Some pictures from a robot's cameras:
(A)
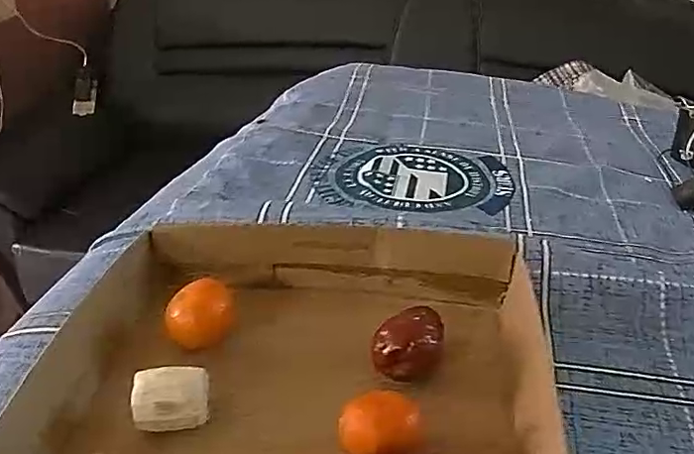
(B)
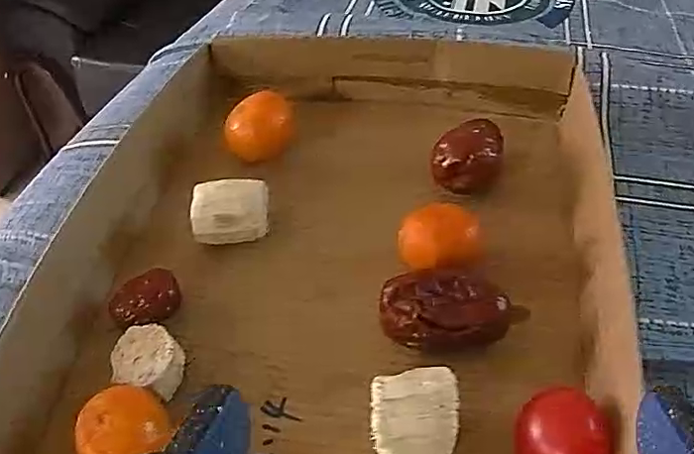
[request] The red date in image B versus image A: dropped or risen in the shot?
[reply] risen
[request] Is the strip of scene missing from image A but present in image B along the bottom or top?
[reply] bottom
